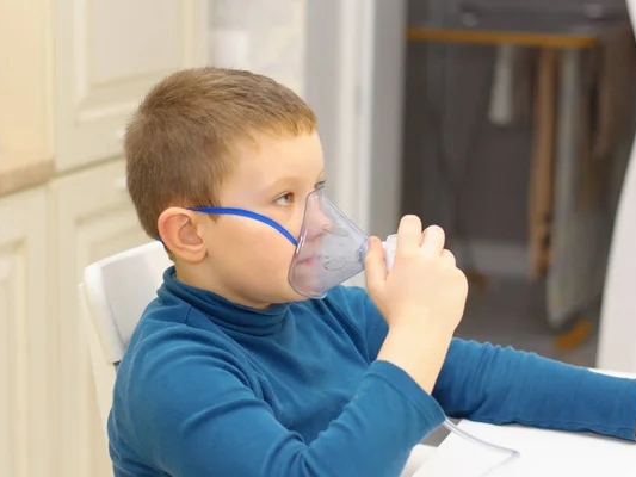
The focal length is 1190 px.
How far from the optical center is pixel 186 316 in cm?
119

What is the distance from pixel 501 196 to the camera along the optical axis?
5.04m

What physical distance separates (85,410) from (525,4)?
308cm

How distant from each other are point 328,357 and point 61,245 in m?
1.20

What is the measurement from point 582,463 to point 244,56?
6.29 ft

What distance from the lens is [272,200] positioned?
1.20m

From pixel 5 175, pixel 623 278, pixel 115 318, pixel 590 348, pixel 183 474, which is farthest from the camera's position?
pixel 590 348

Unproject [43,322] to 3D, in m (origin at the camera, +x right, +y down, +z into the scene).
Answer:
(-0.54, 0.17, 2.35)

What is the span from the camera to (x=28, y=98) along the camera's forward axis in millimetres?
2356

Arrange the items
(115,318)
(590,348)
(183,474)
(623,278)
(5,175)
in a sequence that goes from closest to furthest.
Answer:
(183,474) → (115,318) → (5,175) → (623,278) → (590,348)

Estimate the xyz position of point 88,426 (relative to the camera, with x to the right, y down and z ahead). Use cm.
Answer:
(-49, 40, 254)

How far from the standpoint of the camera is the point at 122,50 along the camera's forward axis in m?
2.60

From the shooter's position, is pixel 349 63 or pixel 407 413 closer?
pixel 407 413

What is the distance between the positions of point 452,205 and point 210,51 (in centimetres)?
232

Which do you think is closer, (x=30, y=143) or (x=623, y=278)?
(x=30, y=143)

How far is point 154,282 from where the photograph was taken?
144 cm

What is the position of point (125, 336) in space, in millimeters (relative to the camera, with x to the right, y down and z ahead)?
(-221, 113, 1376)

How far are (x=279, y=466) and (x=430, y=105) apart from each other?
4128 millimetres

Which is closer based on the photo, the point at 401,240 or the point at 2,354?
the point at 401,240

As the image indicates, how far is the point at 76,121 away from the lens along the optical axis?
2444 millimetres

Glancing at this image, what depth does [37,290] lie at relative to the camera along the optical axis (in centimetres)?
232

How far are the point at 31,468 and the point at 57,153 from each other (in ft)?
2.05

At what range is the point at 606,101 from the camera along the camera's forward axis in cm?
427
